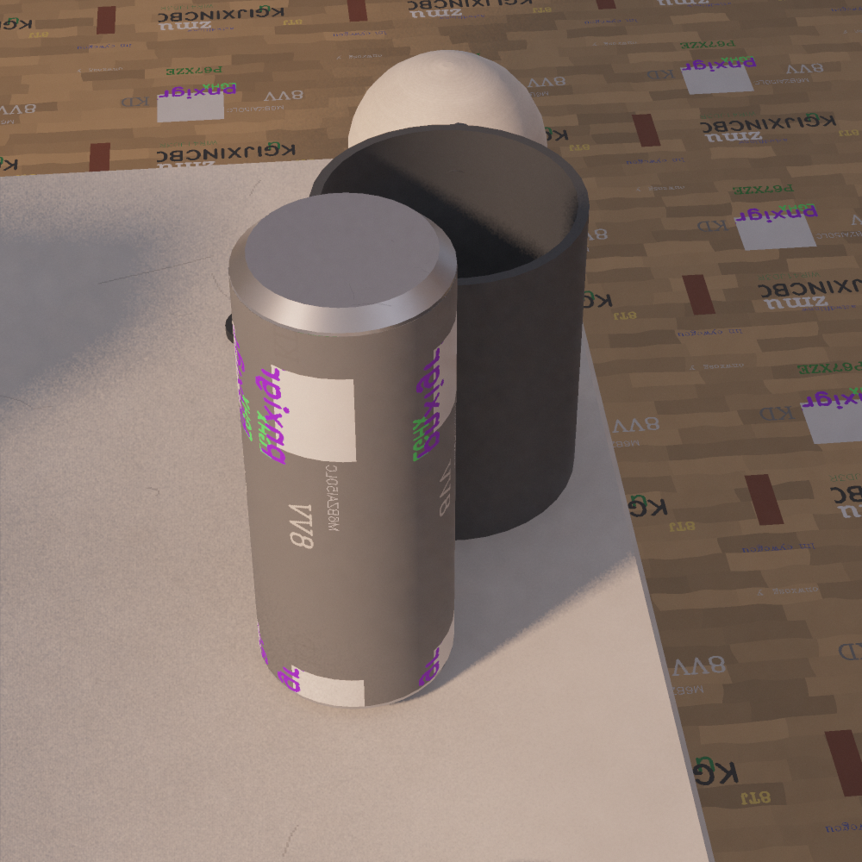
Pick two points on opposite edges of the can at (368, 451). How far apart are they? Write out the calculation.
True size ~ 5.2 cm
Opposite edges: (243, 451), (455, 451)
Size in the image = 455 - 243 = 212 px
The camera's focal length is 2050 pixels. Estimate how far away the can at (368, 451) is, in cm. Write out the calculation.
Depth = focal length * true size / size in the image = 2050 * 5.2 / 212 = 50.3 cm
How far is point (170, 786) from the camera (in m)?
0.523
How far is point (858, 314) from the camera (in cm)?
190.1
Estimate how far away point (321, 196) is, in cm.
48.8
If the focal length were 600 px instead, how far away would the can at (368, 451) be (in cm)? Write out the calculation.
Depth = focal length * true size / size in the image = 600 * 5.2 / 212 = 14.7 cm
